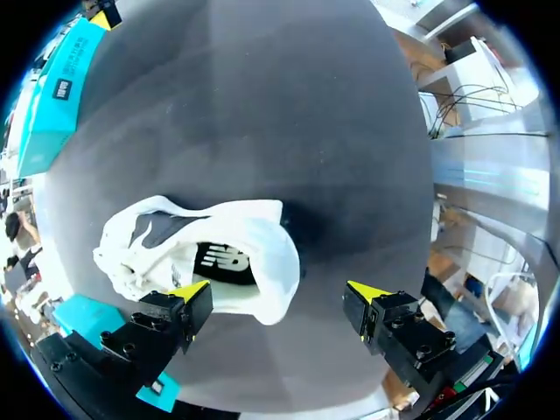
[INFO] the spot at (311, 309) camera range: 24.7 centimetres
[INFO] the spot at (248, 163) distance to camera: 20.4 centimetres
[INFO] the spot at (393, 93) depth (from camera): 18.0 centimetres
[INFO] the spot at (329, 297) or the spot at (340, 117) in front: the spot at (340, 117)
